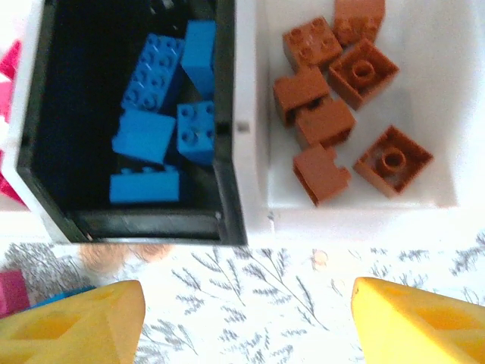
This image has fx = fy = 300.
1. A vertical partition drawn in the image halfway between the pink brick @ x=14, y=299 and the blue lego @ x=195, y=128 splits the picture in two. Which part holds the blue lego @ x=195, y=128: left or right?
right
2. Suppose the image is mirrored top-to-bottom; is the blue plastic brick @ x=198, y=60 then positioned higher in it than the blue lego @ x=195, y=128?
no
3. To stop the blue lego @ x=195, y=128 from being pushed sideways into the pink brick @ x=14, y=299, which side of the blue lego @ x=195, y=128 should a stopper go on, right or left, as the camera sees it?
left
